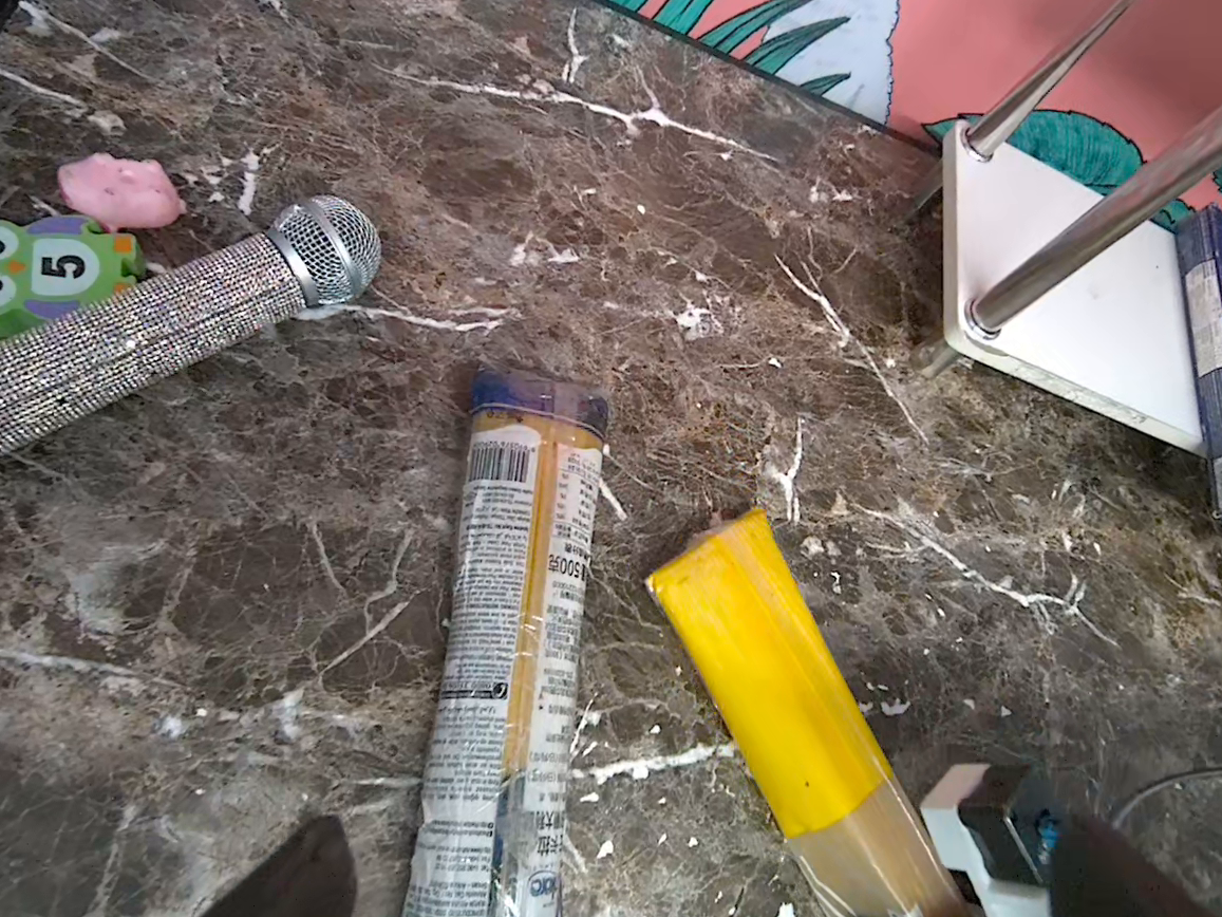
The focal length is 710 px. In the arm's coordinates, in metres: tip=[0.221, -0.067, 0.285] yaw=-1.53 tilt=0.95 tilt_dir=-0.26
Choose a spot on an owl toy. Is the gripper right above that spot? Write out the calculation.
Owl toy: pixel (36, 273)
Where the gripper would land: (467, 817)
Gap right in the image ≈ -0.213 m
Gap up in the image ≈ 0.211 m
Image right, in the arm's axes = (cos(yaw), sin(yaw)) = (cos(-1.53), sin(-1.53)) = (0.041, -0.999)
Image up, in the arm's axes = (-sin(yaw), cos(yaw)) = (0.999, 0.041)
Move = gap right × image right + gap up × image up = -0.213 × (0.041, -0.999) + 0.211 × (0.999, 0.041) = (0.202, 0.221) m
Target = tip + move = (0.221, -0.067) + (0.202, 0.221) = (0.423, 0.154) m
Length of the move = √(0.202² + 0.221²) = 0.299 m
Lined up (within 0.02 m)? 0.299 ≥ 0.02, so no
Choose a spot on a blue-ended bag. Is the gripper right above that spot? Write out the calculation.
Blue-ended bag: pixel (513, 669)
Where the gripper would land: (467, 817)
Gap right in the image ≈ 0.013 m
Gap up in the image ≈ 0.057 m
Image right, in the arm's axes = (cos(yaw), sin(yaw)) = (cos(-1.53), sin(-1.53)) = (0.041, -0.999)
Image up, in the arm's axes = (-sin(yaw), cos(yaw)) = (0.999, 0.041)
Move = gap right × image right + gap up × image up = 0.013 × (0.041, -0.999) + 0.057 × (0.999, 0.041) = (0.057, -0.011) m
Target = tip + move = (0.221, -0.067) + (0.057, -0.011) = (0.278, -0.078) m
Length of the move = √(0.057² + (-0.011)²) = 0.058 m
Lined up (within 0.02 m)? 0.058 ≥ 0.02, so no
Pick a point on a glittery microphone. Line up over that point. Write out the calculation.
Glittery microphone: pixel (64, 359)
Where the gripper would land: (467, 817)
Gap right in the image ≈ -0.182 m
Gap up in the image ≈ 0.164 m
Image right, in the arm's axes = (cos(yaw), sin(yaw)) = (cos(-1.53), sin(-1.53)) = (0.041, -0.999)
Image up, in the arm's axes = (-sin(yaw), cos(yaw)) = (0.999, 0.041)
Move = gap right × image right + gap up × image up = -0.182 × (0.041, -0.999) + 0.164 × (0.999, 0.041) = (0.156, 0.189) m
Target = tip + move = (0.221, -0.067) + (0.156, 0.189) = (0.377, 0.122) m
Length of the move = √(0.156² + 0.189²) = 0.245 m
Lined up already (within 0.02 m)? 0.245 ≥ 0.02, so no
